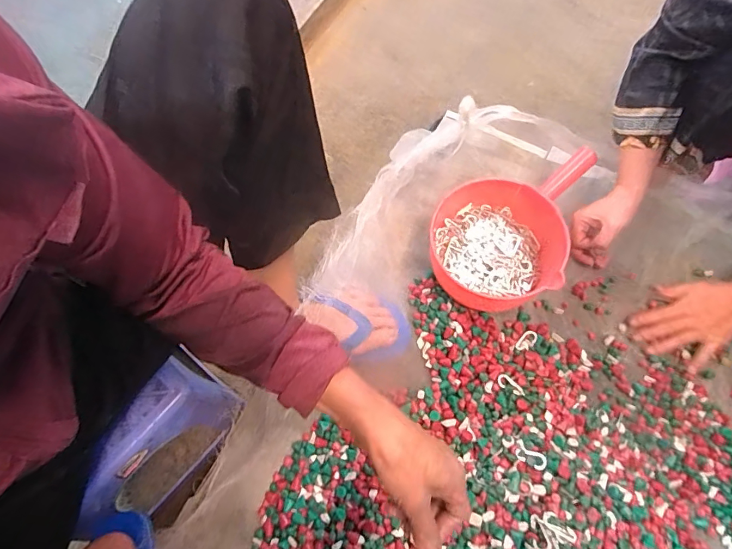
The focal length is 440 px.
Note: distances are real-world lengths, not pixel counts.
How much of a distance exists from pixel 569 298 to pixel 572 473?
25.9 cm

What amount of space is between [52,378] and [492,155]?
2.289ft

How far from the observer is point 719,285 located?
63.2cm

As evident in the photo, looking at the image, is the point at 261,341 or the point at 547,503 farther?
the point at 547,503

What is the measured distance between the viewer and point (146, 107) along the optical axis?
330 millimetres

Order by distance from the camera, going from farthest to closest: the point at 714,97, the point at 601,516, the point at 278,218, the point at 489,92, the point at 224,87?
1. the point at 489,92
2. the point at 714,97
3. the point at 601,516
4. the point at 278,218
5. the point at 224,87

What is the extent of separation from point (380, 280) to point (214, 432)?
0.360m

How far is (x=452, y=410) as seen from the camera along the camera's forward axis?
588 mm

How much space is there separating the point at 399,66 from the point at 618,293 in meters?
0.705

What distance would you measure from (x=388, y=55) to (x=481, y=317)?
0.716 meters

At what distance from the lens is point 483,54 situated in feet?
3.448

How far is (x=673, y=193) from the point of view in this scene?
2.322 feet

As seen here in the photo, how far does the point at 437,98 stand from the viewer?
98.7 centimetres

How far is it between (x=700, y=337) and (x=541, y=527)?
37.1 centimetres

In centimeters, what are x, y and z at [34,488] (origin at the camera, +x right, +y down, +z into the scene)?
(-28.6, 18.5, 37.7)

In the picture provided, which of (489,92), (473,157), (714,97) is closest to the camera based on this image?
(714,97)

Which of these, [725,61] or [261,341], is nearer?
[261,341]

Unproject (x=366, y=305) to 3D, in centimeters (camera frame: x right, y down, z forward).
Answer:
(0.1, 4.5, 62.2)

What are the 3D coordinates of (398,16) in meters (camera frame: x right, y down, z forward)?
(0.082, -0.640, 1.086)

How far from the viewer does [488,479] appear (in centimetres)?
53.5

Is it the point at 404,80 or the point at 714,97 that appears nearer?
the point at 714,97

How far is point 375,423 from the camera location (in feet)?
1.070

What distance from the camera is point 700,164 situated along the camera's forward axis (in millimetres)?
650
